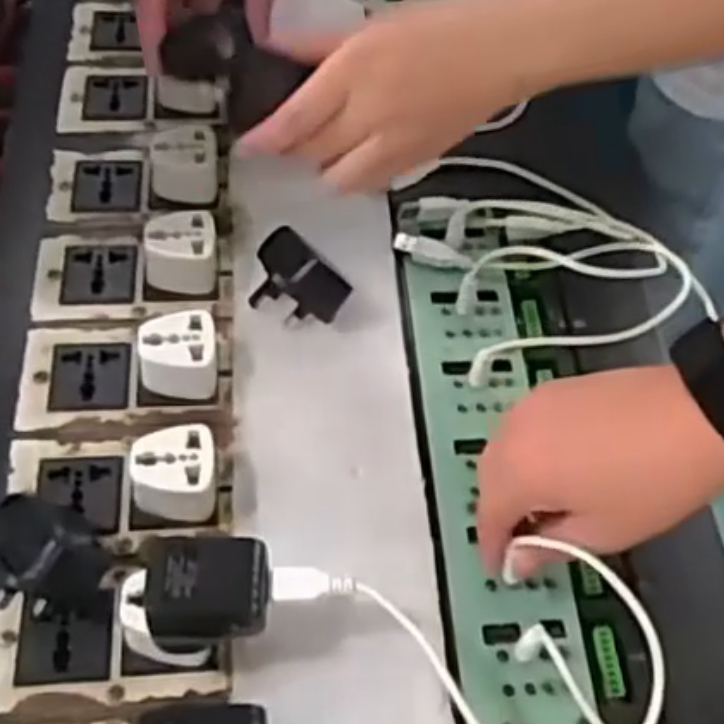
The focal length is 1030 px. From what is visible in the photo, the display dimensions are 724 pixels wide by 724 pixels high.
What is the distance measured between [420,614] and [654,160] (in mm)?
484

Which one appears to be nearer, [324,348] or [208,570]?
[208,570]

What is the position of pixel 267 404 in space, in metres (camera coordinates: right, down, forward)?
(-0.049, 0.022, 0.540)

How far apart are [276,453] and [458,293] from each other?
144 millimetres

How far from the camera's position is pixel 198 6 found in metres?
0.58

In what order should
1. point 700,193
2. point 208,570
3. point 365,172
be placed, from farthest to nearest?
point 700,193, point 365,172, point 208,570

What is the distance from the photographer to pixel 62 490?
50.3 cm

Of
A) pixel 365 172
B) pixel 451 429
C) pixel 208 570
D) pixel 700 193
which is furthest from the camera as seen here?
pixel 700 193

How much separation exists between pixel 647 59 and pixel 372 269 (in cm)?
19.7

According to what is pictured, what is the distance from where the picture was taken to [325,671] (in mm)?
459

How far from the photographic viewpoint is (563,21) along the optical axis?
1.476 ft

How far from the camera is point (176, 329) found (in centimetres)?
52.7

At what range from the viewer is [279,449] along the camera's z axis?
528 mm

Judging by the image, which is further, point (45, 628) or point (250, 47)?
point (250, 47)

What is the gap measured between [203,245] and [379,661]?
0.785 ft

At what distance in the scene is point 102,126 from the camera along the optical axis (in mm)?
662

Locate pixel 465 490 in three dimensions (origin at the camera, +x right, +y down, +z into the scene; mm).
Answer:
(53, 66, 530)

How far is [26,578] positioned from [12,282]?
0.930 ft

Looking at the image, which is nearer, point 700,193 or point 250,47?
point 250,47

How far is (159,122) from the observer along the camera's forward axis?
666 millimetres

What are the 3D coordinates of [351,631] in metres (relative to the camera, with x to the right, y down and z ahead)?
(-0.005, 0.120, 0.466)

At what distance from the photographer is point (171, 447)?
48.8cm

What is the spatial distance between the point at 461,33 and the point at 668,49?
9.6 cm
